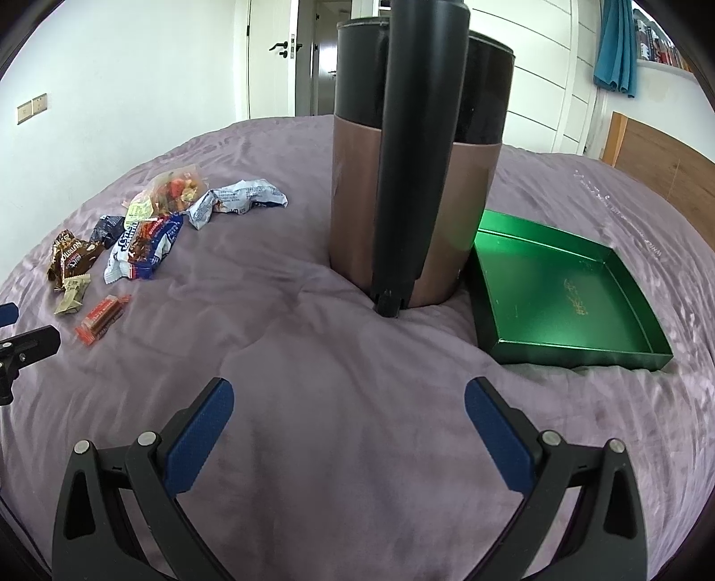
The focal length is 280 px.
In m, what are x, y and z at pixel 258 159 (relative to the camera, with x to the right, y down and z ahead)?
(-0.171, -0.266, 0.456)

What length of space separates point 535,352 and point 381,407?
0.128m

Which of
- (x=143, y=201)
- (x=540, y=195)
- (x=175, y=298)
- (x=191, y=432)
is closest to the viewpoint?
(x=191, y=432)

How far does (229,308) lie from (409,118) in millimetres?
175

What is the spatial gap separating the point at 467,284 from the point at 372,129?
173 mm

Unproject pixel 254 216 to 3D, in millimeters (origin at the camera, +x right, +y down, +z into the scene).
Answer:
(-112, -99, 305)

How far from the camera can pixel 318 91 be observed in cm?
258.6

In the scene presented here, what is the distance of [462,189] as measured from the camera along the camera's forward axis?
162 mm

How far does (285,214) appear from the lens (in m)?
0.310

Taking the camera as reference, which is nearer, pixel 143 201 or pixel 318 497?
pixel 318 497

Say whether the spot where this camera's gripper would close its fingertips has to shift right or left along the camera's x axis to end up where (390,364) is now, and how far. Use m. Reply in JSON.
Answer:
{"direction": "right", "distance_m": 0.025}

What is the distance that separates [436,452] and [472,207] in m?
0.164

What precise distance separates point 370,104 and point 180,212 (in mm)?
286

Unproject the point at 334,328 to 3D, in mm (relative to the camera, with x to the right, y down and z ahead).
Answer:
(-10, 20, 191)

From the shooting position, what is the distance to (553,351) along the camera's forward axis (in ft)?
0.553

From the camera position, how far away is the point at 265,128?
0.749 metres

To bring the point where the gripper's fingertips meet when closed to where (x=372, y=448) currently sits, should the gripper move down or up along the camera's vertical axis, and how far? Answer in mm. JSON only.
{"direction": "down", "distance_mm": 39}

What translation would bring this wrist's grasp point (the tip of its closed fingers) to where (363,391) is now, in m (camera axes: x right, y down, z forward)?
(0.008, 0.016, 0.023)

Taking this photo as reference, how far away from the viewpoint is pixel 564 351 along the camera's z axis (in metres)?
0.166

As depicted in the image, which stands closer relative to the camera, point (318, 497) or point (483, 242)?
point (318, 497)

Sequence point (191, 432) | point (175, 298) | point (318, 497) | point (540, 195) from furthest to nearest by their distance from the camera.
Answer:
point (540, 195) > point (175, 298) > point (318, 497) > point (191, 432)

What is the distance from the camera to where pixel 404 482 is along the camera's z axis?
4.44 inches

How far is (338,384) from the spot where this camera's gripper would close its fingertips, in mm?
29

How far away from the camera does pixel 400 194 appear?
109 millimetres

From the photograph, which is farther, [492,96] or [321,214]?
[321,214]

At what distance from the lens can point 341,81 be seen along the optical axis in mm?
137

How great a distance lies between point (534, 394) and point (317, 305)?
0.568 feet
